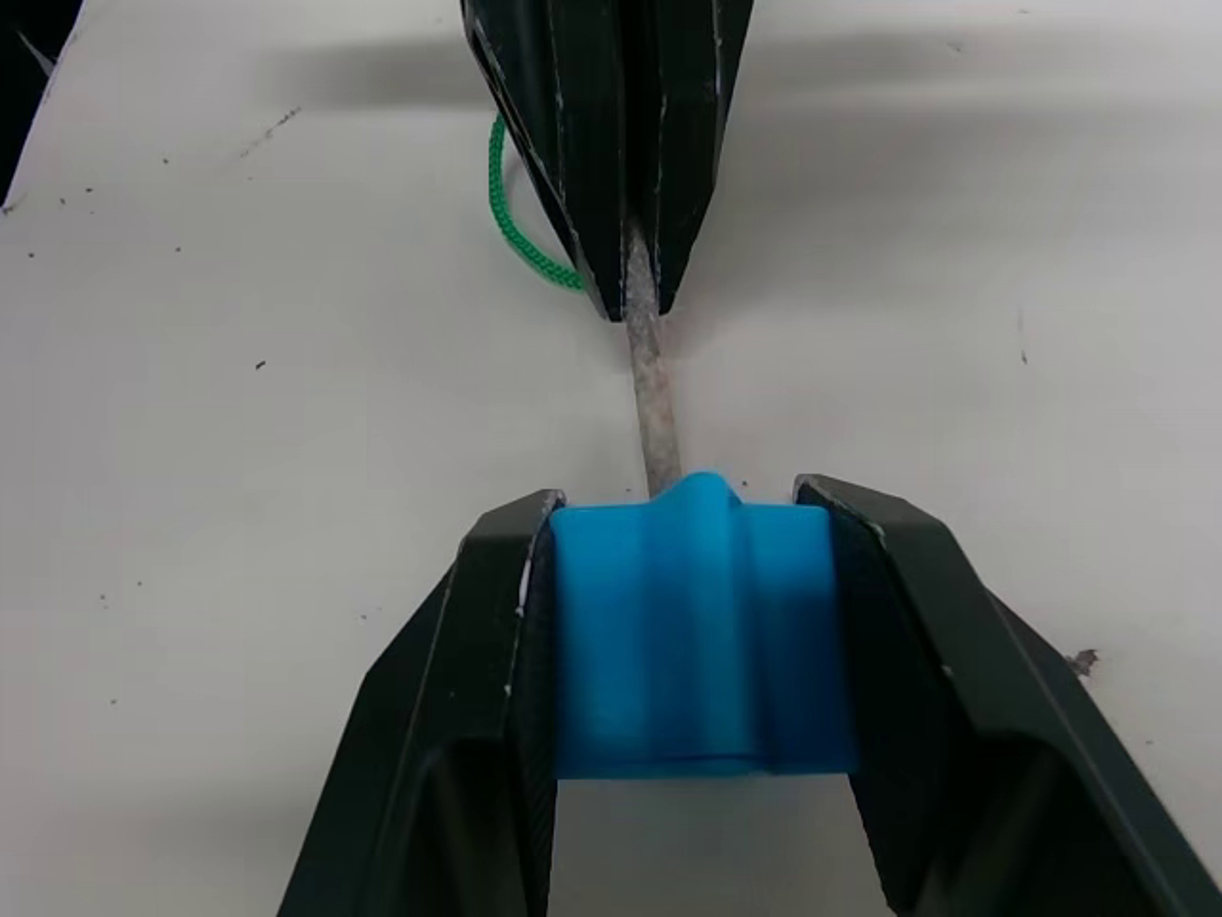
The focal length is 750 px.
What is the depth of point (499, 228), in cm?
12.2
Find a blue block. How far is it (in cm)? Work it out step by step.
Pixel: (697, 619)
Endpoints: (700, 474), (707, 774)
Span in pixels = √((707 - 700)² + (774 - 474)²) = 300 px
Real span ≈ 3.0 cm
Distance = focal length · real span / span in pixels = 750 · 3.0 / 300 = 7.5 cm
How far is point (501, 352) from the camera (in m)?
0.113
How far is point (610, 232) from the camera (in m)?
0.093
